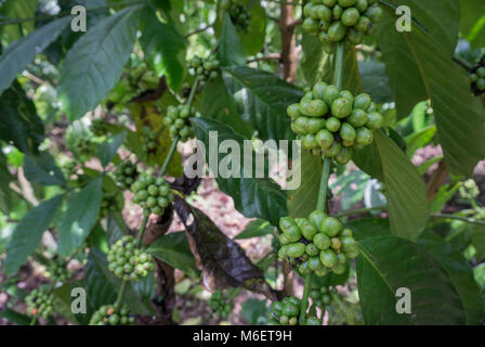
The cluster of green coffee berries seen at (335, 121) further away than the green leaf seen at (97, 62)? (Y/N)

N

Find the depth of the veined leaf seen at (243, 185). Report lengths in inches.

Somewhere near 16.6 inches.

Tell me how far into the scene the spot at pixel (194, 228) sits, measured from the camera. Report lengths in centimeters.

Looks like 44.2 centimeters.

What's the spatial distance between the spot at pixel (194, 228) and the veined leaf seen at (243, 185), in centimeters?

It comes to 6.4 centimeters.

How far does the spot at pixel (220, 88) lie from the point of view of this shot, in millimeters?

Somewhere near 502 millimeters.

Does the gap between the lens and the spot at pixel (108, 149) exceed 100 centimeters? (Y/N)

N

